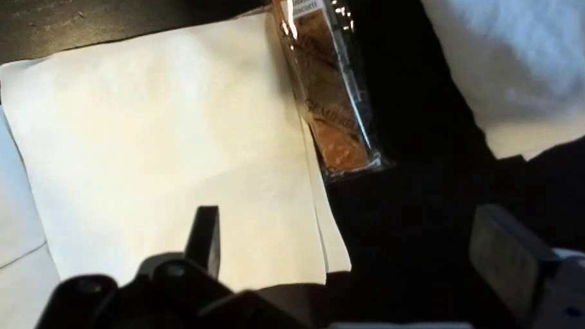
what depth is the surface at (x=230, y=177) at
285 mm
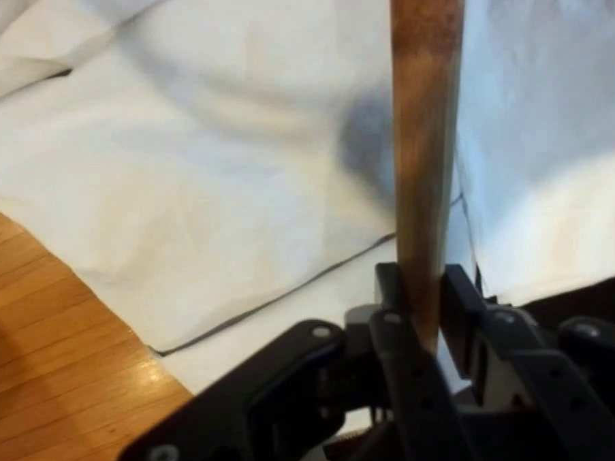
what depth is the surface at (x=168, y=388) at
1234 mm
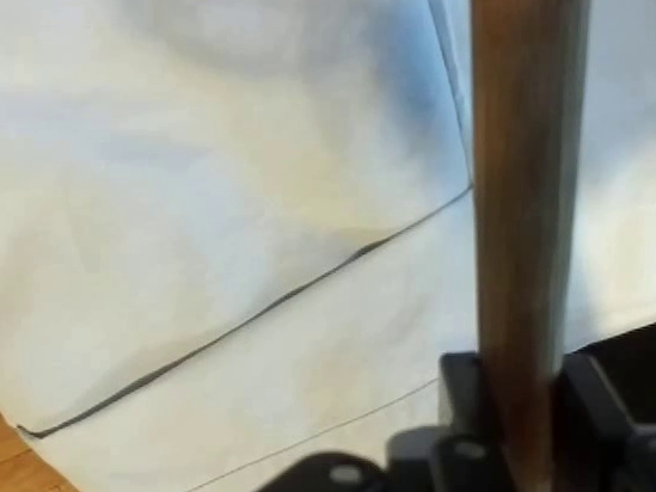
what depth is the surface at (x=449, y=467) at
121 mm
